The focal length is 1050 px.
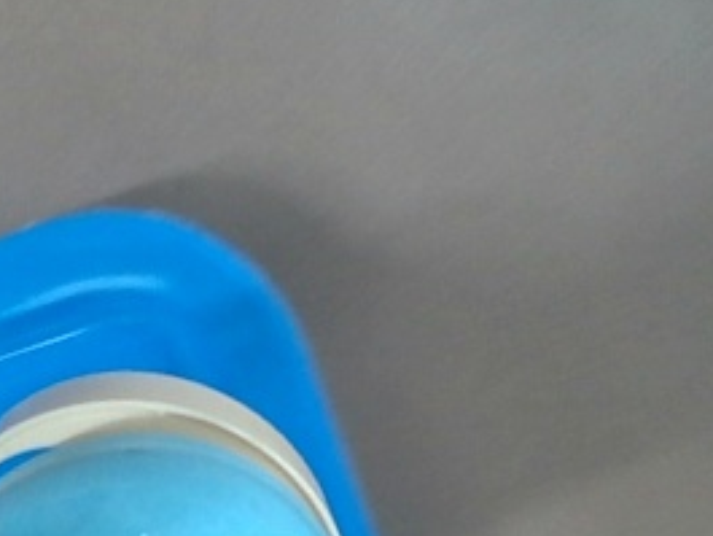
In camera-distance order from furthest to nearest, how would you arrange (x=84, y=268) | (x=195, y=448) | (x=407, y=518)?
(x=407, y=518)
(x=84, y=268)
(x=195, y=448)

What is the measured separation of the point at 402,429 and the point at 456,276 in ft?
0.112

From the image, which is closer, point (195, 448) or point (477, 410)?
point (195, 448)

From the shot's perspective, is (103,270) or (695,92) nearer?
(103,270)

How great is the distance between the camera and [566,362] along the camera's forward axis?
224 mm

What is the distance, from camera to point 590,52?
216mm

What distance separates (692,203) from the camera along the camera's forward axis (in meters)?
0.222

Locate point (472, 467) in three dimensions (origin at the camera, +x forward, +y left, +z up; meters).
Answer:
(0.226, -0.024, -0.042)

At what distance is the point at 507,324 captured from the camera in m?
0.222

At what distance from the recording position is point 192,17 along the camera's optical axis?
0.677 feet

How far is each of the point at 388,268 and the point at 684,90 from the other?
0.069 m

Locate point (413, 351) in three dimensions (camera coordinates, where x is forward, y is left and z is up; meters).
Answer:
(0.221, -0.011, -0.017)

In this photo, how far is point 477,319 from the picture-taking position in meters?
0.221

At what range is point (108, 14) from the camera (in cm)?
20.4

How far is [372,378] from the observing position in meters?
0.221

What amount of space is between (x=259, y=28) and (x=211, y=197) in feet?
0.117

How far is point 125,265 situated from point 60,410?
1.66 inches

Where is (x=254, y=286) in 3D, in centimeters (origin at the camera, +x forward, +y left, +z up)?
(18.2, 1.8, -0.3)

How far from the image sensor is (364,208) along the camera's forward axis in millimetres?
215

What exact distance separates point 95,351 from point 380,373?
2.34 inches

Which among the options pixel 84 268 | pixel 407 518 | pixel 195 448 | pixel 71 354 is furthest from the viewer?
pixel 407 518

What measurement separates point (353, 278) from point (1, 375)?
0.245 ft
